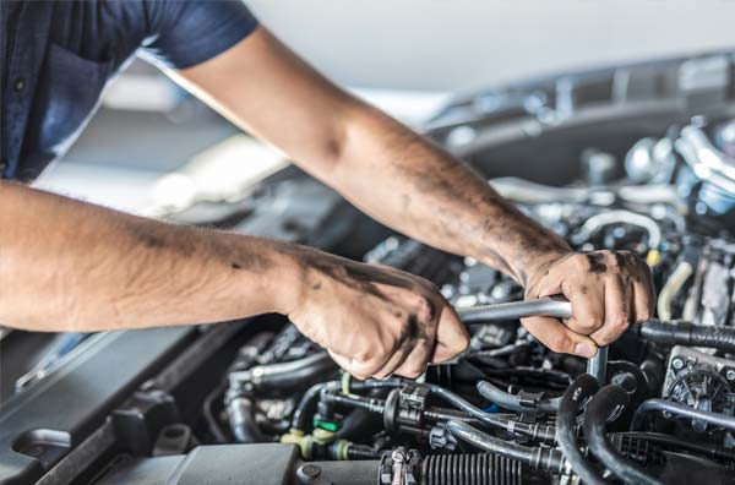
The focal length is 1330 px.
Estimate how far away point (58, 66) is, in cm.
128.0
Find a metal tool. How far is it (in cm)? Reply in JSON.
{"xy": [529, 311], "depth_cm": 97.2}
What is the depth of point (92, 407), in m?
1.12
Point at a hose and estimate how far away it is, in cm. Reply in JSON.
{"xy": [493, 418], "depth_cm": 101.3}
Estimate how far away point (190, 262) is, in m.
0.94
